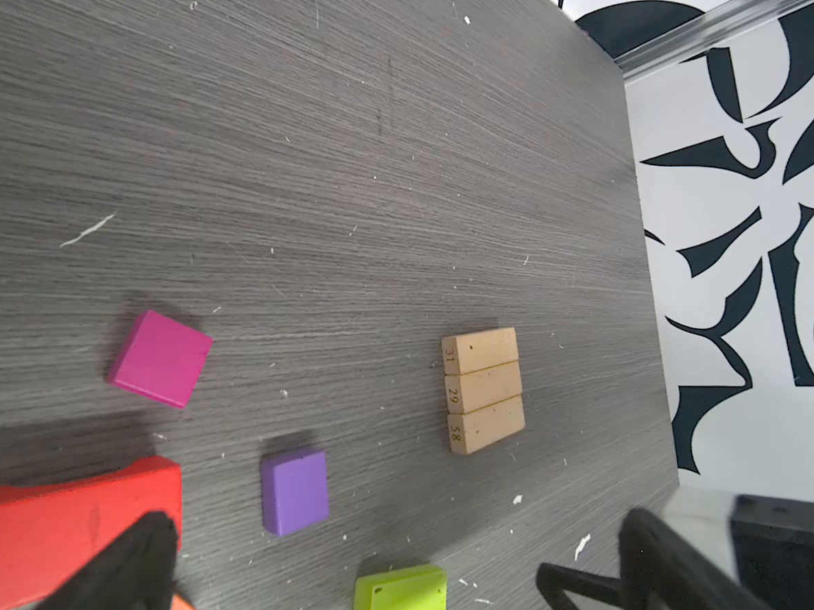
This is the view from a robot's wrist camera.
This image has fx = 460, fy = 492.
1. Pulled directly away from the camera, would the red block at (39, 530) lead the way ahead of the lime green block at (400, 601)?
no
2. If the image is revealed gradually from the bottom up, which of the lime green block at (400, 601) or the magenta cube at (162, 356) appears first?
the lime green block
3. After mirroring the image horizontally, which of the two has the larger x coordinate, the magenta cube at (162, 356) or the red block at (39, 530)?
the red block
4. If you sort the lime green block at (400, 601) and the red block at (39, 530) by x ascending, which is at index 0, the lime green block at (400, 601) or the red block at (39, 530)?
the red block
